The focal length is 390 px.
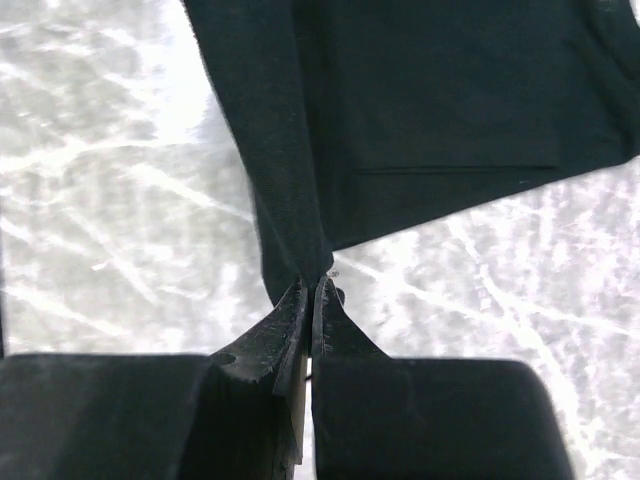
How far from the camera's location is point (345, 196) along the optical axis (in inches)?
12.00

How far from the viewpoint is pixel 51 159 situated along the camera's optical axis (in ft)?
0.95

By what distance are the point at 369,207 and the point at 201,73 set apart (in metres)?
0.16

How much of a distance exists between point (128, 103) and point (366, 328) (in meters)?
0.25

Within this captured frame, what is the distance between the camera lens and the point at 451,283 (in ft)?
1.07

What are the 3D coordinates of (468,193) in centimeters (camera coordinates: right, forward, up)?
(11.2, 31.3, 3.6)

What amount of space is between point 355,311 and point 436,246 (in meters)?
0.09

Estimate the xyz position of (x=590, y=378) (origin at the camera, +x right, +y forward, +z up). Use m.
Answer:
(0.237, 0.351, -0.127)

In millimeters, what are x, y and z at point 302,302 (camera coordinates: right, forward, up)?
(-7, 115, -19)

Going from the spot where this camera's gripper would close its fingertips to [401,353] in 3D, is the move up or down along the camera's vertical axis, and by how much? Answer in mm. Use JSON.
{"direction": "down", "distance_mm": 80}

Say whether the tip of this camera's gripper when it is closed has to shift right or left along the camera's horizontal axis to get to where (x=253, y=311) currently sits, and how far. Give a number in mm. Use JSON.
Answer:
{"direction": "left", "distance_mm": 55}

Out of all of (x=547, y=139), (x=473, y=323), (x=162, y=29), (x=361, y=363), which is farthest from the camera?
(x=473, y=323)

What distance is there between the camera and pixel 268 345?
0.276 feet

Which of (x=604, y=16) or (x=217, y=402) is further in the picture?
(x=604, y=16)

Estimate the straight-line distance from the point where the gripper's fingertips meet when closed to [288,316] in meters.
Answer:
0.05

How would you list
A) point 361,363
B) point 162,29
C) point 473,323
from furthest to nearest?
point 473,323 > point 162,29 > point 361,363

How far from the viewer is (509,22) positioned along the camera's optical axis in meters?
0.29

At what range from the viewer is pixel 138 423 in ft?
0.10

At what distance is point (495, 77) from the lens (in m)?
0.30

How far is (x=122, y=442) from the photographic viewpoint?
3.0cm

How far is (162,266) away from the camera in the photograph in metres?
0.31

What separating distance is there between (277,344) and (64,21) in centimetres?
31.6

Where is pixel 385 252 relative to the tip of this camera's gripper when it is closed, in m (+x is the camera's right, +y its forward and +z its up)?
(0.052, 0.170, 0.007)

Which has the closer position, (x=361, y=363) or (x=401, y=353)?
(x=361, y=363)

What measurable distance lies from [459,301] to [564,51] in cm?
21.2

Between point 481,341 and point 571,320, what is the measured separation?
3.26 inches
